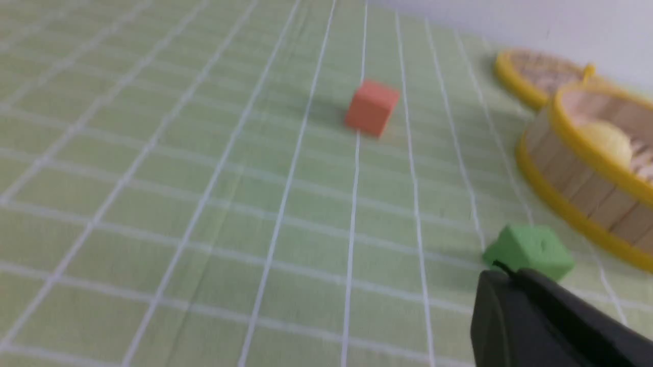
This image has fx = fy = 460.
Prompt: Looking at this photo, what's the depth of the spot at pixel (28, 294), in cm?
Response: around 20.8 centimetres

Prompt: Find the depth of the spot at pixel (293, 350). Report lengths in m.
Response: around 0.222 metres

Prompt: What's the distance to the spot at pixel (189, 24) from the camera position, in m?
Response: around 0.466 metres

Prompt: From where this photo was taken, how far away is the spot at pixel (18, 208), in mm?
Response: around 242 millimetres

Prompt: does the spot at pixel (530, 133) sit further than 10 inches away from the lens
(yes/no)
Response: yes

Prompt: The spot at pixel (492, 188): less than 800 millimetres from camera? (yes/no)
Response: yes

